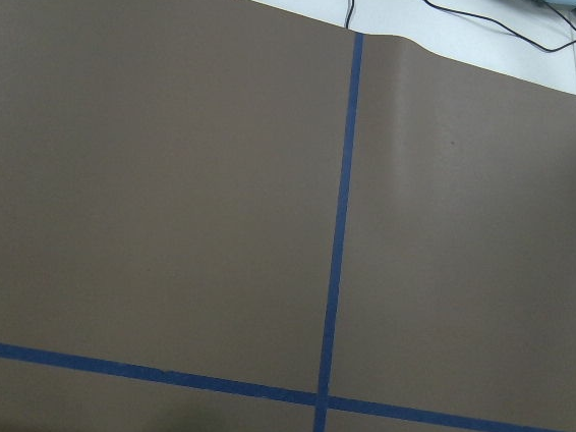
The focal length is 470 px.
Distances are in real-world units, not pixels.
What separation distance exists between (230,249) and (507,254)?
0.274 meters

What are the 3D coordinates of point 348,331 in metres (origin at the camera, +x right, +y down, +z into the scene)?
(0.052, 0.100, 0.411)

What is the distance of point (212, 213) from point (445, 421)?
10.53 inches

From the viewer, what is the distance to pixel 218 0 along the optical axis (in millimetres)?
491

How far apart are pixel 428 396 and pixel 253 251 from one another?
0.641ft

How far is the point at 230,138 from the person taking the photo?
1.458 feet

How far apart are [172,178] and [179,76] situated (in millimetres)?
106

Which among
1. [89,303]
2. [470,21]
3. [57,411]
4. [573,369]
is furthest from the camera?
[470,21]

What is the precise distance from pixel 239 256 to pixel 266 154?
102 millimetres

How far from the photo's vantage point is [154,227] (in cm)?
40.3

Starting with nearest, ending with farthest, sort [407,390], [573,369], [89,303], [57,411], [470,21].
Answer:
[57,411]
[89,303]
[407,390]
[573,369]
[470,21]

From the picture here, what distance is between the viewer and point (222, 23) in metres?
0.483

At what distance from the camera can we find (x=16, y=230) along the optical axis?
1.239ft

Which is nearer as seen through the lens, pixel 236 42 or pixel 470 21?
pixel 236 42

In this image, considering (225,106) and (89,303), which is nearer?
(89,303)

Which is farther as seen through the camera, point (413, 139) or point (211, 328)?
point (413, 139)

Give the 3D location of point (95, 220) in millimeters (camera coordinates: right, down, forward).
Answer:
(-160, 4, 394)

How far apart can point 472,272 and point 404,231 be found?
0.077m

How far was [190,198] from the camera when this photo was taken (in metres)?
0.418

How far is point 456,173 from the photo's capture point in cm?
48.7

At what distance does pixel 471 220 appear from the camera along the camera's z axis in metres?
0.473

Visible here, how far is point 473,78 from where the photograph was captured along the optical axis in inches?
20.97

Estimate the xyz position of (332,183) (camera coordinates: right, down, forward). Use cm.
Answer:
(4.2, -3.1, 45.3)
